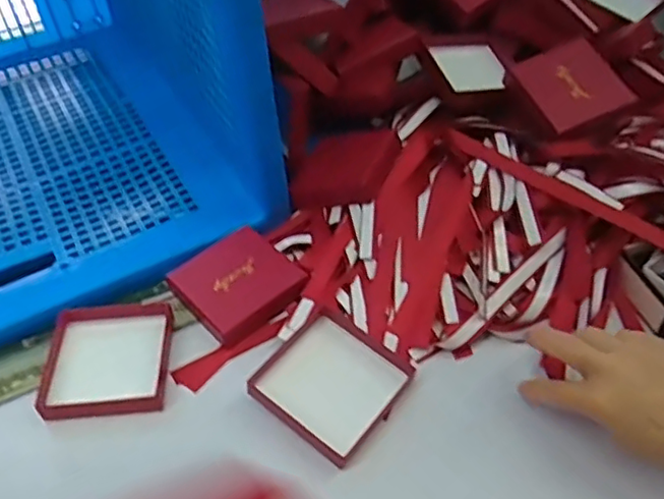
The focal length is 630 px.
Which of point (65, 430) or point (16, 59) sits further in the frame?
point (16, 59)

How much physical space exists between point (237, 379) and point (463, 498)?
0.18 metres

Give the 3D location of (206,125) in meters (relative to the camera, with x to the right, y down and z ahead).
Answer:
(-0.138, -0.137, 0.698)

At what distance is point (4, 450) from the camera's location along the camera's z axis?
461 millimetres

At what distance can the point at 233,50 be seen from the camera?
1.659 feet

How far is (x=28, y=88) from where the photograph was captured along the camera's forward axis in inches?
31.75

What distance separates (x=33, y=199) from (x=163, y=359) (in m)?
0.27

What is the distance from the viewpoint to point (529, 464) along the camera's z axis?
1.433ft

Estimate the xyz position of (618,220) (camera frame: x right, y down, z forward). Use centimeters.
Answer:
(24.2, -2.4, 53.1)

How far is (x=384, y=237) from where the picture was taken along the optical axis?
22.00 inches

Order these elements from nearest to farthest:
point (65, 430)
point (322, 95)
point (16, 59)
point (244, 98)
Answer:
point (65, 430), point (244, 98), point (322, 95), point (16, 59)

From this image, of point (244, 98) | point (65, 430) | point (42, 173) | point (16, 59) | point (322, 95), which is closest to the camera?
point (65, 430)

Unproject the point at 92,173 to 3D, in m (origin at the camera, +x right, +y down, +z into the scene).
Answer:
(-0.257, -0.081, 0.676)

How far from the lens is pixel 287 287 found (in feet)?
1.75

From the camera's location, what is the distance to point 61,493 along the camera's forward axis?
444 mm

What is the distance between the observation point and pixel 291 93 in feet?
1.94

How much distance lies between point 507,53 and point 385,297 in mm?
322

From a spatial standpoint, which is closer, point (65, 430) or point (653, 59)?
point (65, 430)

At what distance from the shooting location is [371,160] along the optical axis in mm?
601

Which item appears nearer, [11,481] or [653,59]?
[11,481]

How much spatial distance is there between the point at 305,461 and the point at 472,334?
0.17m

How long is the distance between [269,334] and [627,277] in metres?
0.29

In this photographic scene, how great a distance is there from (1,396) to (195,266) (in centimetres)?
18.3
